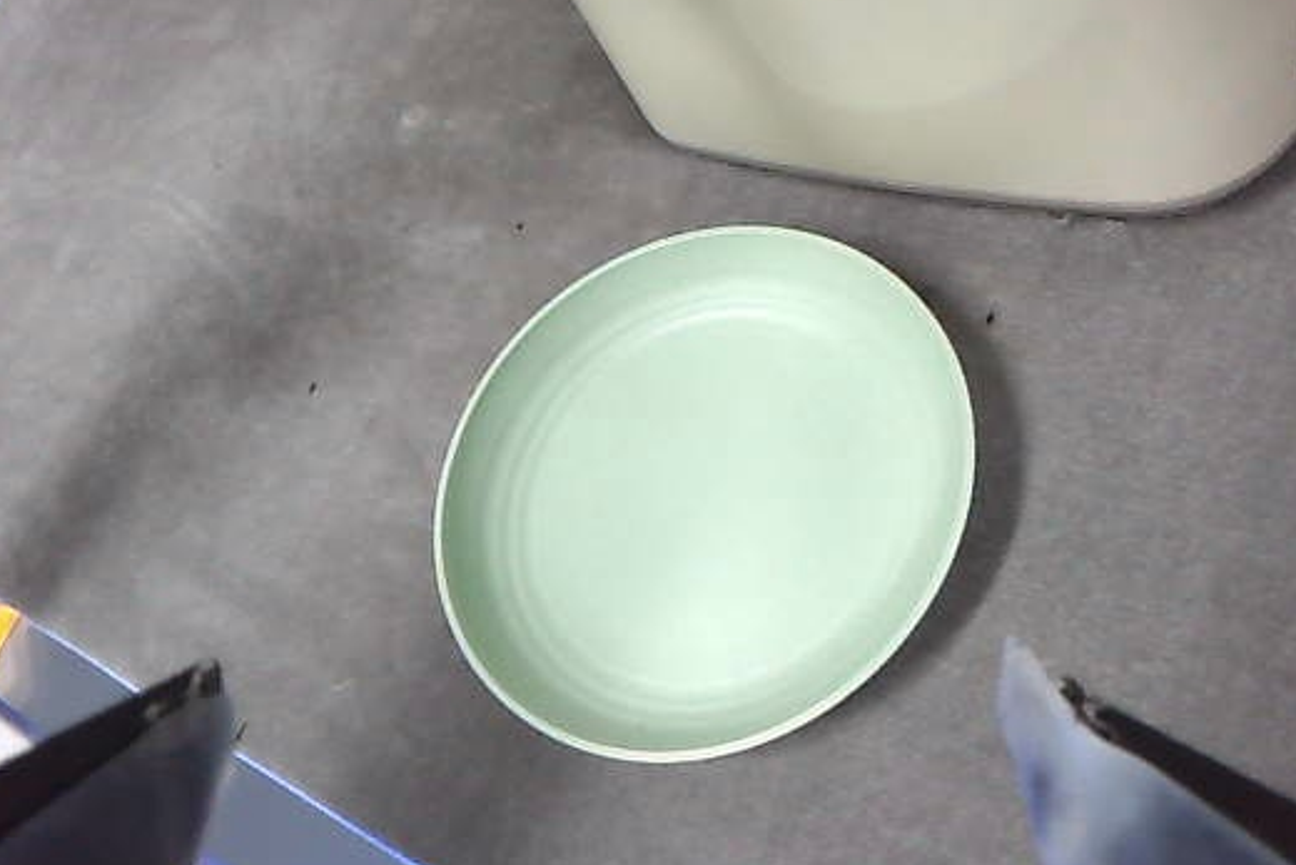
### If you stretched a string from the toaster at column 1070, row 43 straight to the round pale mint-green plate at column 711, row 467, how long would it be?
176 millimetres.

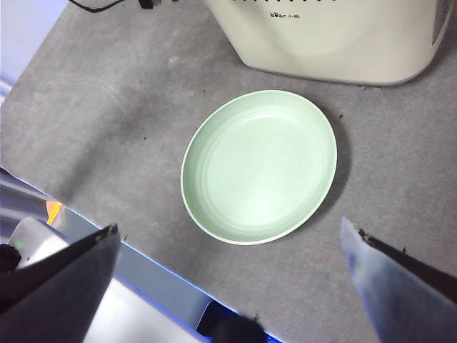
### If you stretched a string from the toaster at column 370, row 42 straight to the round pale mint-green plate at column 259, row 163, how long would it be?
176 millimetres.

